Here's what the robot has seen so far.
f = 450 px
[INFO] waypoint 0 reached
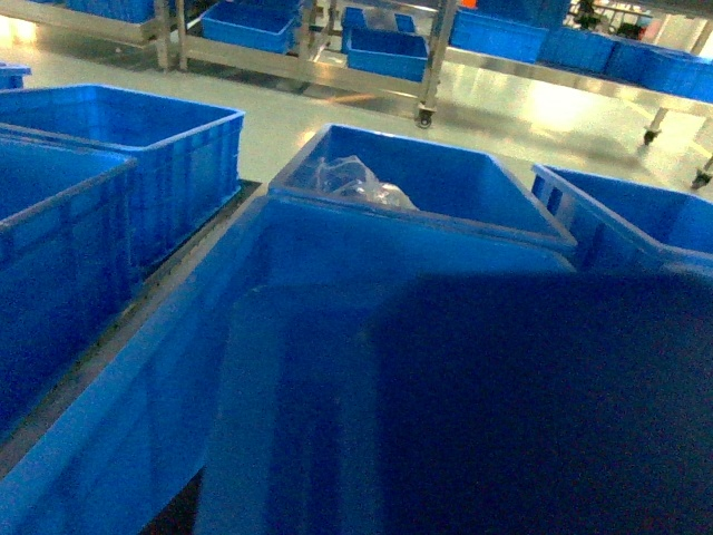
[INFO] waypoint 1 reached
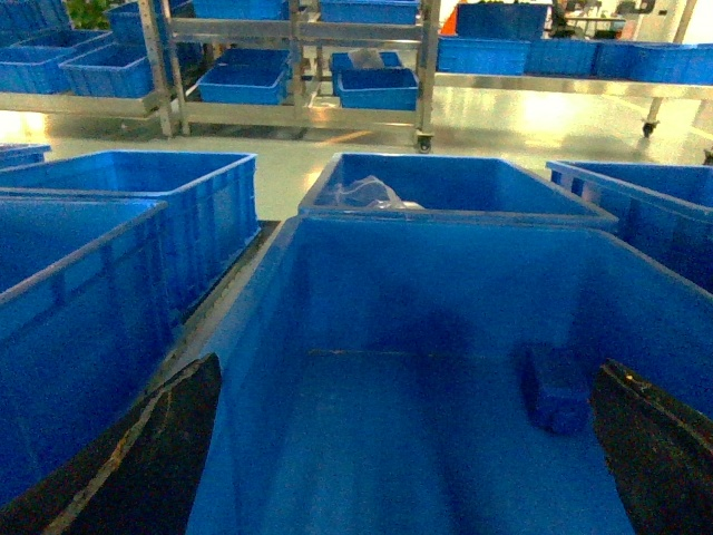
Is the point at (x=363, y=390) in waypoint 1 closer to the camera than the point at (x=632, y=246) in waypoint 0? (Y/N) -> Y.
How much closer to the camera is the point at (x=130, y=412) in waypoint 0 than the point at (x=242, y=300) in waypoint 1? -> 7.4 centimeters.
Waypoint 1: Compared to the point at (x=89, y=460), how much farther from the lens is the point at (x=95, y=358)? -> 30.0 centimeters.
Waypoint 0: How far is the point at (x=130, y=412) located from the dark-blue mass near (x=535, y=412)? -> 19.2 centimeters.
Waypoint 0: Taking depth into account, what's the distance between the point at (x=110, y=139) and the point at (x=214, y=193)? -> 30.5 centimeters.
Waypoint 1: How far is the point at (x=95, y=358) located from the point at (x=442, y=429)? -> 30.0 centimeters.
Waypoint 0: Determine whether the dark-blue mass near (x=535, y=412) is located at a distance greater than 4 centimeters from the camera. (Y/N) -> Y.
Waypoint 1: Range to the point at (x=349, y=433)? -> 39.7 centimeters.
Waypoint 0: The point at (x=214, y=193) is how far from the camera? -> 79.7 centimeters.
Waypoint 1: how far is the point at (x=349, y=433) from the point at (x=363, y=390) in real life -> 5.9 centimeters.
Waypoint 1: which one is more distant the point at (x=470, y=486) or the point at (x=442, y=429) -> The point at (x=442, y=429).
